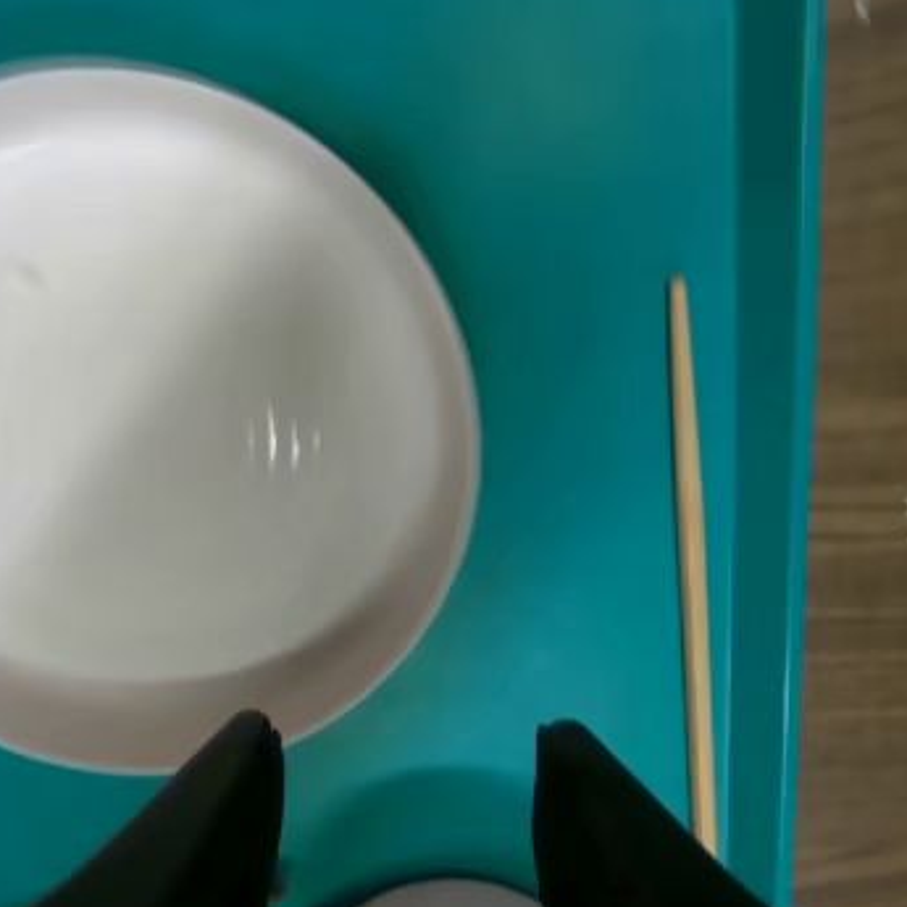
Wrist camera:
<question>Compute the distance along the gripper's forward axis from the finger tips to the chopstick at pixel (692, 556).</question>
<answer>5.6 in</answer>
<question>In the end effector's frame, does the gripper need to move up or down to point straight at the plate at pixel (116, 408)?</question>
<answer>down</answer>
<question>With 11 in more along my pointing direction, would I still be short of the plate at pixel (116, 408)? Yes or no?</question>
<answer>no</answer>
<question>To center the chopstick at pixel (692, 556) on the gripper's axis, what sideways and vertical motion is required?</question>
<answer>right: 3.3 in; down: 2.6 in</answer>
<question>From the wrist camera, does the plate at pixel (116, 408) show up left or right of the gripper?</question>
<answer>left</answer>
